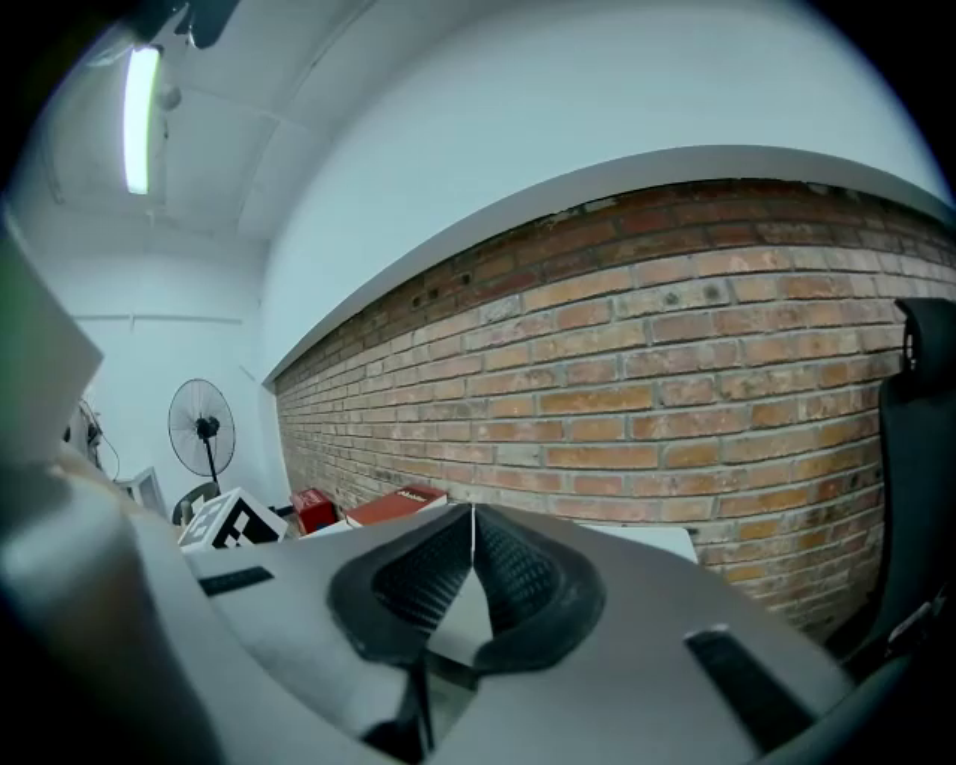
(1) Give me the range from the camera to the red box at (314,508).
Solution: 101.0 cm
